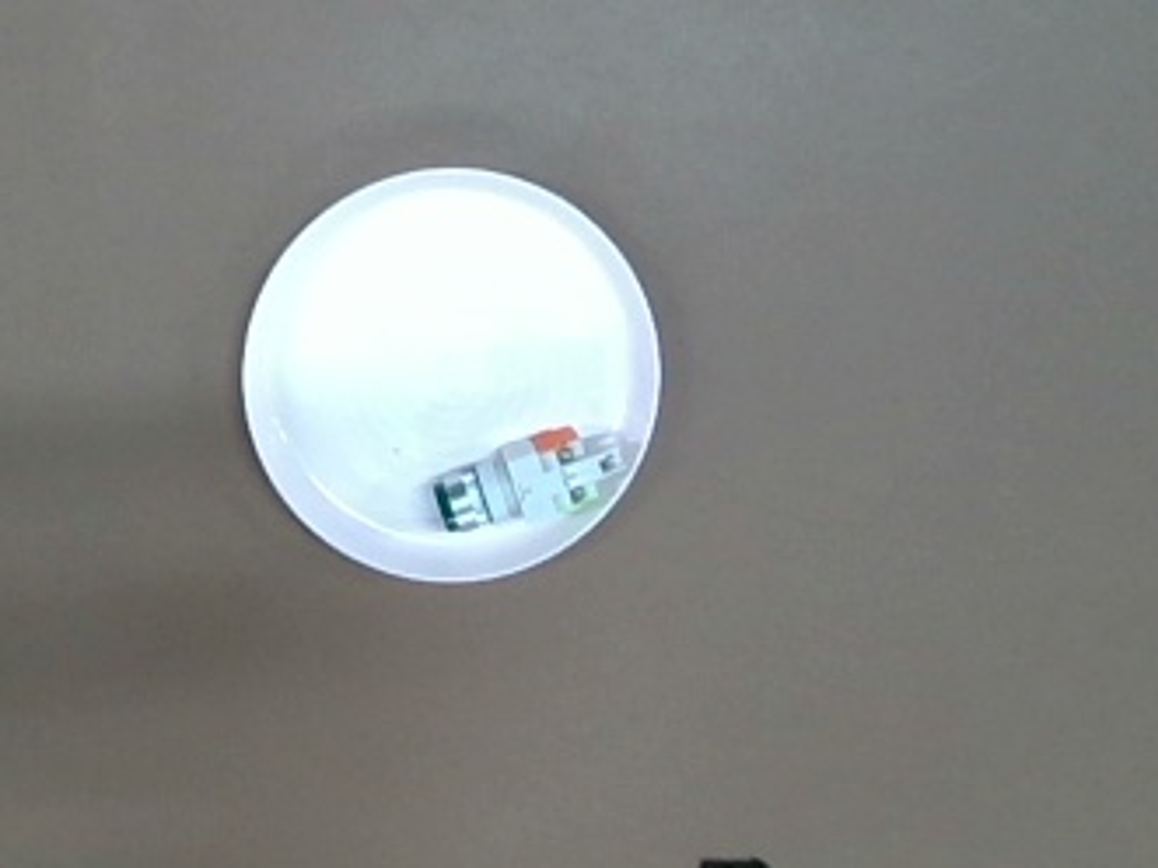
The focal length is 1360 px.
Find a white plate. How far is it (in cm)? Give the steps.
Pixel: (446, 320)
Edges: (243, 374), (659, 374)
Span in pixels = 659 - 243 = 416 px
True span: about 18.6 cm
Depth = focal length * true span / span in pixels = 1360 * 18.6 / 416 = 60.8 cm
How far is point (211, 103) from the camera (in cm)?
60.1
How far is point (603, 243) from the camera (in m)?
0.594
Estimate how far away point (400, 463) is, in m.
0.621
